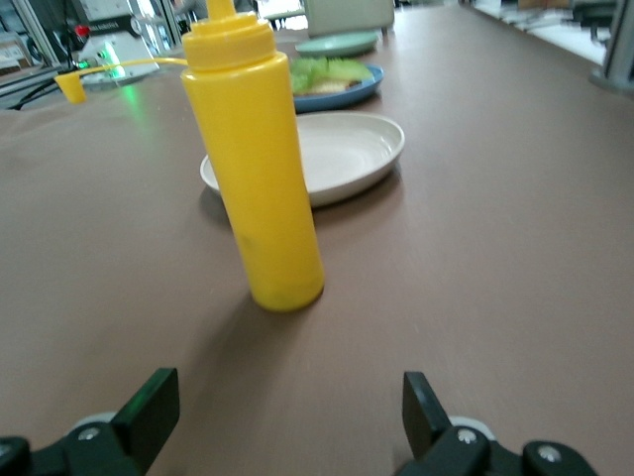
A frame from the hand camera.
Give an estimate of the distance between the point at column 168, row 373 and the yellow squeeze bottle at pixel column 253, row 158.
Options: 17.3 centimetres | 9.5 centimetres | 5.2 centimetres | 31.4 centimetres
9.5 centimetres
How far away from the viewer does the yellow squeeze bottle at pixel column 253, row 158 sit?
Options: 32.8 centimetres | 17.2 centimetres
17.2 centimetres
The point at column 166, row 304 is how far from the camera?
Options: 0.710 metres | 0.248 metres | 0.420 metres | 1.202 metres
0.248 metres
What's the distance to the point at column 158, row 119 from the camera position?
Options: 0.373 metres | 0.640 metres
0.640 metres
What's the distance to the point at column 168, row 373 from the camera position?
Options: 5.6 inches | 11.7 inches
5.6 inches
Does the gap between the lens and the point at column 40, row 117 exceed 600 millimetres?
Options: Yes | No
Yes
